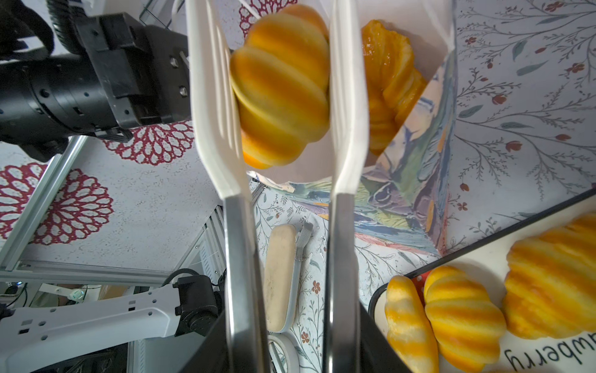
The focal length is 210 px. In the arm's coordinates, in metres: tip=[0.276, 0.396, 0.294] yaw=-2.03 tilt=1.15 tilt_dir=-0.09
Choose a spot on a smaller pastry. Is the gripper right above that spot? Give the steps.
Smaller pastry: at (410, 337)
Going straight down, the gripper lands at: (412, 310)
Error right in the image ≈ -0.007 m
Error up in the image ≈ -0.024 m
Image right, in the arm's axes = (cos(yaw), sin(yaw)) = (cos(-2.03), sin(-2.03)) = (-0.443, -0.896)
Image up, in the arm's axes = (-sin(yaw), cos(yaw)) = (0.896, -0.443)
Move = error right * image right + error up * image up = -0.007 * (-0.443, -0.896) + (-0.024) * (0.896, -0.443) = (-0.018, 0.017) m
New position = tip + move = (0.276, 0.396) + (-0.018, 0.017) = (0.258, 0.413) m
Length of the move = sqrt((-0.018)^2 + 0.017^2) = 0.025 m
Lined up (within 0.02 m)? 0.025 >= 0.02, so no
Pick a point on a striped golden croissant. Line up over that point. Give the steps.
Striped golden croissant: at (280, 64)
Going straight down, the gripper lands at: (412, 310)
Error right in the image ≈ 0.031 m, ignoring height (the point only appears left of the landing spot because of the viewpoint)
Error up in the image ≈ 0.079 m
Image right, in the arm's axes = (cos(yaw), sin(yaw)) = (cos(-2.03), sin(-2.03)) = (-0.443, -0.896)
Image up, in the arm's axes = (-sin(yaw), cos(yaw)) = (0.896, -0.443)
Move = error right * image right + error up * image up = 0.031 * (-0.443, -0.896) + 0.079 * (0.896, -0.443) = (0.057, -0.063) m
New position = tip + move = (0.276, 0.396) + (0.057, -0.063) = (0.333, 0.333) m
Length of the move = sqrt(0.057^2 + (-0.063)^2) = 0.085 m
Already lined up (within 0.02 m)? 0.085 >= 0.02, so no
